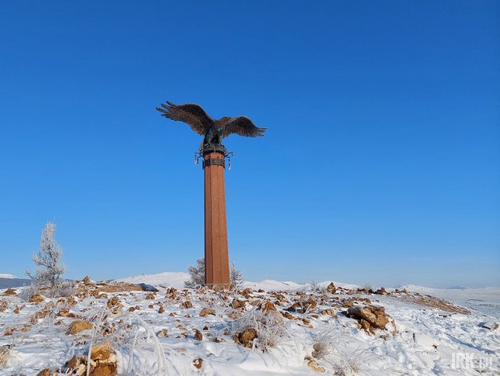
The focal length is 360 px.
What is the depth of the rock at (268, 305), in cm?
598.0
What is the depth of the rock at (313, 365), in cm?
406.1
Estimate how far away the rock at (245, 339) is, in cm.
418.8
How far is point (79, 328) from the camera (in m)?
4.336
